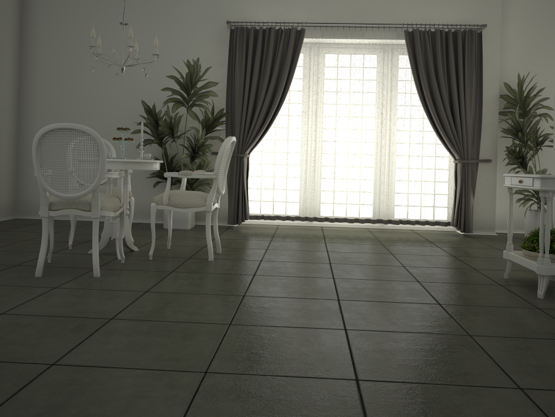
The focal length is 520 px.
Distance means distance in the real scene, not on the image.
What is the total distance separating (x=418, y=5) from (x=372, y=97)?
1347 millimetres

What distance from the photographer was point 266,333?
258cm

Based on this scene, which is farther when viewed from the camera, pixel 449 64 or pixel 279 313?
pixel 449 64

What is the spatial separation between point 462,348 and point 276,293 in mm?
1276

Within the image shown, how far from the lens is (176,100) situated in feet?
20.1

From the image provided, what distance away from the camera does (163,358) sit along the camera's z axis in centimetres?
221

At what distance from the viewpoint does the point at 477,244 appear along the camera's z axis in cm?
587

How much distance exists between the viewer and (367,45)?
6.57 m

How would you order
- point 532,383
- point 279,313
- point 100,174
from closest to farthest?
1. point 532,383
2. point 279,313
3. point 100,174

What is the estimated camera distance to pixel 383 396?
1918 mm

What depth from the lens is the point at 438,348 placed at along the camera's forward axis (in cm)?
244

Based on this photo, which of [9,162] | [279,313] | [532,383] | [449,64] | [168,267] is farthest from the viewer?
[9,162]

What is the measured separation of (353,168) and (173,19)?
10.2 feet

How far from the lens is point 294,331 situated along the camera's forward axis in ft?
8.60

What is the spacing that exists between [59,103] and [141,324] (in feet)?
17.3

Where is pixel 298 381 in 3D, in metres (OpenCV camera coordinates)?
(0.08, 0.65, 2.03)

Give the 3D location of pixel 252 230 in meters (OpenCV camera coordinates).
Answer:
(-0.31, 0.27, 6.50)

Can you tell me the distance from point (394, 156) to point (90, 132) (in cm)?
426

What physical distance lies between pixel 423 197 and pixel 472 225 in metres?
0.76

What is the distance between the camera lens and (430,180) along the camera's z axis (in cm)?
674

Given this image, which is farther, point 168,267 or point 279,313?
point 168,267

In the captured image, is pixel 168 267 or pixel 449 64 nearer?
pixel 168 267

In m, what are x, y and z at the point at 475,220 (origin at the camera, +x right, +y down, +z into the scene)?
(2.57, 0.15, 6.76)
